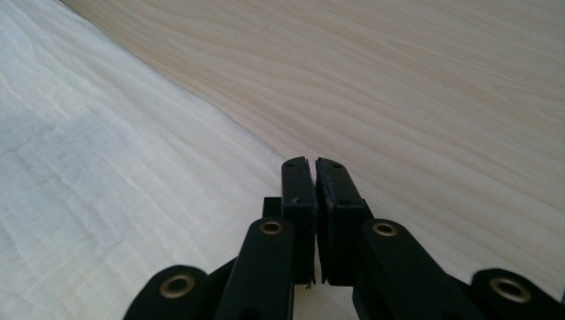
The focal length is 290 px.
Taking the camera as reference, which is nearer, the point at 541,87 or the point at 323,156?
the point at 323,156

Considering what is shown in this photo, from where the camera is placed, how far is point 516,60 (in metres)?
0.191

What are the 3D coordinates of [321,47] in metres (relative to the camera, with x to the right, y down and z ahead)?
(0.028, -0.079, 0.202)

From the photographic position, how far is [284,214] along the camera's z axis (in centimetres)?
7.7

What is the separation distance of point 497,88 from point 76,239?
245 millimetres

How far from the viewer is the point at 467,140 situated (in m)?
0.156

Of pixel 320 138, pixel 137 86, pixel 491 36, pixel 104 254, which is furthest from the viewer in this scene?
pixel 491 36

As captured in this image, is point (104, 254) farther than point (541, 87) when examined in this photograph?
No

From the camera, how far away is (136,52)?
7.98 inches

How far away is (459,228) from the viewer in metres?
0.130

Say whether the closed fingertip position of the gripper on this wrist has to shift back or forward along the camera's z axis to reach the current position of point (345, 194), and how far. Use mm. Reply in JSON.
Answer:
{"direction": "back", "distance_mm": 33}

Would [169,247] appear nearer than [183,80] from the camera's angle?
Yes

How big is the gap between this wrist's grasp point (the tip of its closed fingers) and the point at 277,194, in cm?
3.2

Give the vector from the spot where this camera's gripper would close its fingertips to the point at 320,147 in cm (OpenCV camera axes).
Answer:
(1.2, -1.3, 4.4)

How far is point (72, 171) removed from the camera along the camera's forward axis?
152mm

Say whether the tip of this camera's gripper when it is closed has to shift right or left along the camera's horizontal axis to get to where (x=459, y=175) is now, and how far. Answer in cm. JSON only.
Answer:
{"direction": "right", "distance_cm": 8.0}

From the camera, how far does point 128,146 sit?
16.0cm

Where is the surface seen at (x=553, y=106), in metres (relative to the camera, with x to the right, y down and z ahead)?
(0.159, -0.031, 0.168)

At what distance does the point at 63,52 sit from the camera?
204 mm

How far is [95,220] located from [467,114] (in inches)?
8.10

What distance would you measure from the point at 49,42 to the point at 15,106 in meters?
0.064

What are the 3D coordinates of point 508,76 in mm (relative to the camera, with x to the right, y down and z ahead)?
(144, -53, 183)

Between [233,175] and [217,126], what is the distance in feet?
0.114

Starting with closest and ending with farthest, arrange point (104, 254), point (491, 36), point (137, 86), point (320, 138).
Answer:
point (104, 254) → point (320, 138) → point (137, 86) → point (491, 36)

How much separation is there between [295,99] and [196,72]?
6.9cm

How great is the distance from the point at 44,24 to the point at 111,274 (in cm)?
21.4

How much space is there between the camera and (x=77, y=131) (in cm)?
16.6
